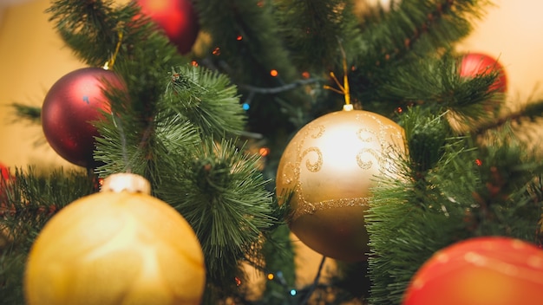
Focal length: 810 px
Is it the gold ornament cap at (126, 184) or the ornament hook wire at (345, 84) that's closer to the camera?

The gold ornament cap.

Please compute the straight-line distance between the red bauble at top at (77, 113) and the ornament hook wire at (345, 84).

165 millimetres.

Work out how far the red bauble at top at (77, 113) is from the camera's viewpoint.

451 millimetres.

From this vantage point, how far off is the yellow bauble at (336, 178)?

434 millimetres.

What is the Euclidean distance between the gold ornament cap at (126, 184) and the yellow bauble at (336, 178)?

127 millimetres.

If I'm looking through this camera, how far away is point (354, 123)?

448 millimetres.

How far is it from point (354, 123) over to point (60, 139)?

166 millimetres.

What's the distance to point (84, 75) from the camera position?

456 millimetres.

